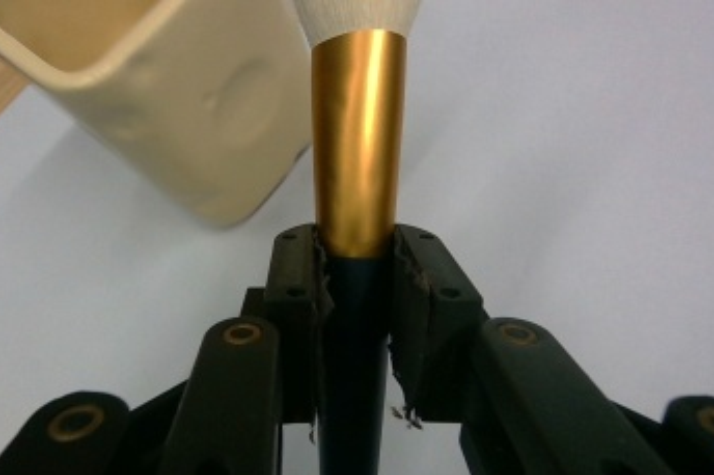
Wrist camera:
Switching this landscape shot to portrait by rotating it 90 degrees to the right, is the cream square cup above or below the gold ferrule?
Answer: above
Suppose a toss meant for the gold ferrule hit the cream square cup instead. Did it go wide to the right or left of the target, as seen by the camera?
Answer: left
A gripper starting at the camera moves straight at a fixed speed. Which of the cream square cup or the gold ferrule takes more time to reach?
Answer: the cream square cup
